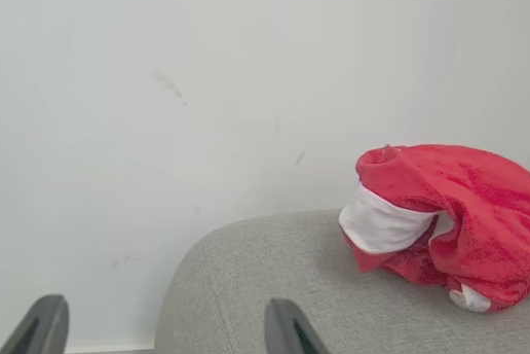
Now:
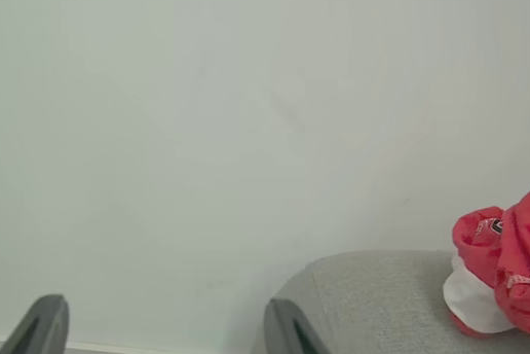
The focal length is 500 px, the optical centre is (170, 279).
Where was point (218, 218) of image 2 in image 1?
[107, 201]
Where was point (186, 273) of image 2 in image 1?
[83, 262]
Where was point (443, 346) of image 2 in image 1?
[330, 311]
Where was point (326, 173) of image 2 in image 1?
[211, 141]
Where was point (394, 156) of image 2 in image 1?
[277, 117]
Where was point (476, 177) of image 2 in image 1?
[359, 130]
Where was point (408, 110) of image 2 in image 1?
[284, 68]
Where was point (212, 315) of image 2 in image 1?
[117, 302]
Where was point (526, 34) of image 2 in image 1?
out of view
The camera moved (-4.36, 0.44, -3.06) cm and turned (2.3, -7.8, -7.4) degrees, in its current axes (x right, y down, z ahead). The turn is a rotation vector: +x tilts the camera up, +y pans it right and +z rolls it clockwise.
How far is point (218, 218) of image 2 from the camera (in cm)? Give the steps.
Same point in image 1: (107, 201)
Lens distortion: small
Corrected for the turn = (107, 201) rotated by (-2.3, 7.8, 7.4) degrees = (185, 219)
Disparity in x = 185 - 218 = -33 px
Pixels from centre = 185 - 170 = 15 px
Depth = (focal length * move right - pixels from centre * move ahead) / disparity = (500 * (-4.36) - 15 * (-3.06)) / (-33) = (-2180 - (-45.9)) / (-33) = -2134.1 / (-33) = 64.7 cm
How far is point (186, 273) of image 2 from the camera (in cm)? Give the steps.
Same point in image 1: (83, 262)
Lens distortion: small
Corrected for the turn = (83, 262) rotated by (-2.3, 7.8, 7.4) degrees = (153, 276)
Disparity in x = 153 - 186 = -33 px
Pixels from centre = 153 - 170 = -17 px
Depth = (focal length * move right - pixels from centre * move ahead) / disparity = (500 * (-4.36) - (-17) * (-3.06)) / (-33) = (-2180 - 52.02) / (-33) = -2232.02 / (-33) = 67.6 cm
